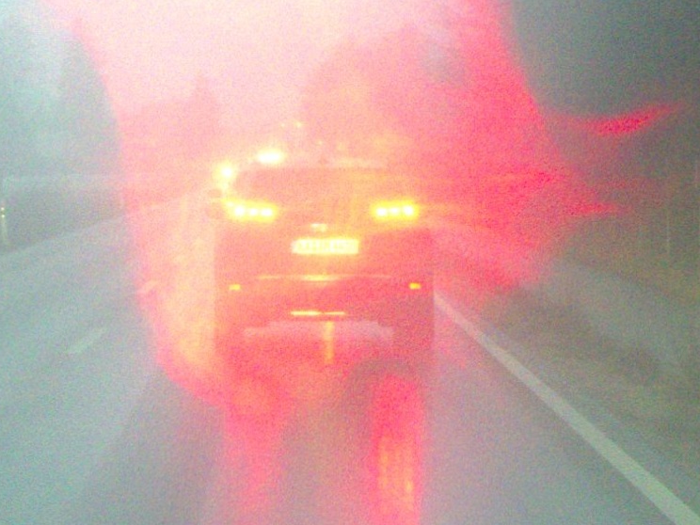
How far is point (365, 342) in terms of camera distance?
24506mm

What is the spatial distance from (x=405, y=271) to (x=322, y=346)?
86cm

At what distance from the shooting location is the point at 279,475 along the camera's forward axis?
80.4 feet

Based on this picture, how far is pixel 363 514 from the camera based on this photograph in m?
24.4

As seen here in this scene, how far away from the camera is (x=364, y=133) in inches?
960

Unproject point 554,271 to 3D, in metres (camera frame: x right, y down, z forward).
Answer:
(1.56, 0.07, 24.56)

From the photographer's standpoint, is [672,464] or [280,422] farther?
[280,422]

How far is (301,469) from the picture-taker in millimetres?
24584

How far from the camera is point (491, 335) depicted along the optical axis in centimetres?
2450

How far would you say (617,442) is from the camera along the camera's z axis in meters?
17.7

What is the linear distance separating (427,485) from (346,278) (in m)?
1.68

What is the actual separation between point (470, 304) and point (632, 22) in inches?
1154

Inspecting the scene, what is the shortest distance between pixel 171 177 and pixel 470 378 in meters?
2.74

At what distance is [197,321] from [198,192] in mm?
977

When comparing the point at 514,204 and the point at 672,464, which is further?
the point at 514,204

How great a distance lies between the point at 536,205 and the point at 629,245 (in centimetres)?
548

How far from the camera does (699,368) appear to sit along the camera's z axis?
19.2m

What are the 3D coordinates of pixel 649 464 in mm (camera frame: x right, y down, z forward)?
(1492, 997, 16101)

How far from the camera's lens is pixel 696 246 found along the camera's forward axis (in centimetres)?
1935

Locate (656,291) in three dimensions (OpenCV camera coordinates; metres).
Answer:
(1.83, 0.17, 19.34)
